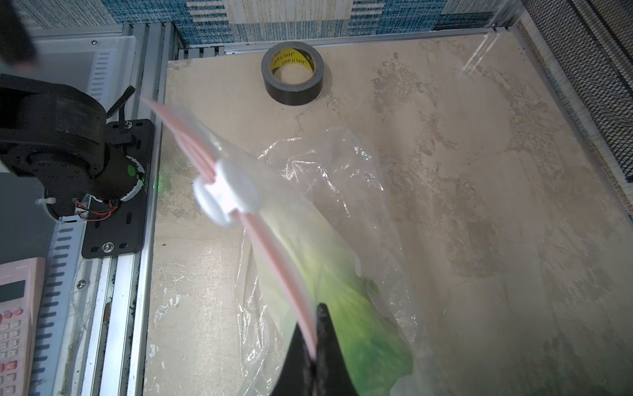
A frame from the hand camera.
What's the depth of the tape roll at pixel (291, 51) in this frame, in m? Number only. 0.400
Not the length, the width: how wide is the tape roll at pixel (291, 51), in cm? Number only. 10.3
